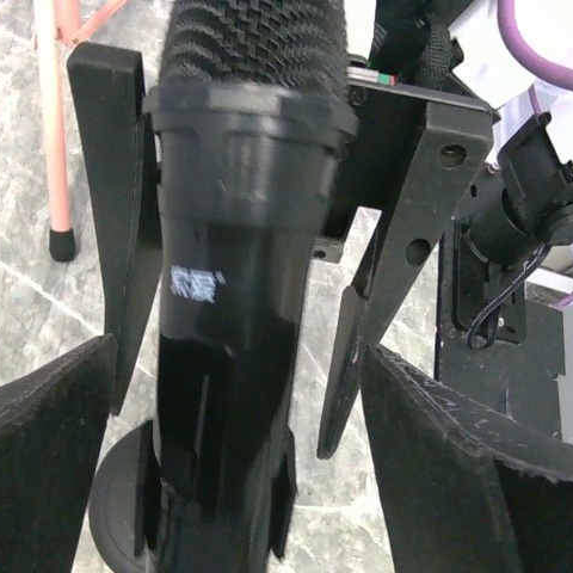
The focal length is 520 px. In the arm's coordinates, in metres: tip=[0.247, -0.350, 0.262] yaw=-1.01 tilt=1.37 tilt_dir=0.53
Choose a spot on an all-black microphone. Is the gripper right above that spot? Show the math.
All-black microphone: pixel (254, 122)
Spot straight below the gripper: (237, 350)
Error right in the picture ≈ -0.007 m, after correcting for the viewing angle (in raw pixels, the point is right of the landing spot)
Error up in the picture ≈ 0.025 m
Picture right, in the arm's axes = (cos(yaw), sin(yaw)) = (cos(-1.01), sin(-1.01)) = (0.532, -0.847)
Picture up, in the arm's axes = (-sin(yaw), cos(yaw)) = (0.847, 0.532)
Move = error right × picture right + error up × picture up = -0.007 × (0.532, -0.847) + 0.025 × (0.847, 0.532) = (0.017, 0.019) m
Target = tip + move = (0.247, -0.350) + (0.017, 0.019) = (0.264, -0.331) m
Distance to move = √(0.017² + 0.019²) = 0.025 m
Lined up (within 0.02 m)? 0.025 ≥ 0.02, so no
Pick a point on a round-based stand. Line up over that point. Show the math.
Round-based stand: pixel (114, 486)
Spot straight below the gripper: (237, 350)
Error right in the picture ≈ -0.047 m
Error up in the picture ≈ -0.011 m
Picture right, in the arm's axes = (cos(yaw), sin(yaw)) = (cos(-1.01), sin(-1.01)) = (0.532, -0.847)
Picture up, in the arm's axes = (-sin(yaw), cos(yaw)) = (0.847, 0.532)
Move = error right × picture right + error up × picture up = -0.047 × (0.532, -0.847) + (-0.011) × (0.847, 0.532) = (-0.034, 0.034) m
Target = tip + move = (0.247, -0.350) + (-0.034, 0.034) = (0.213, -0.316) m
Distance to move = √((-0.034)² + 0.034²) = 0.048 m
Lined up to begin with (within 0.02 m)? 0.048 ≥ 0.02, so no
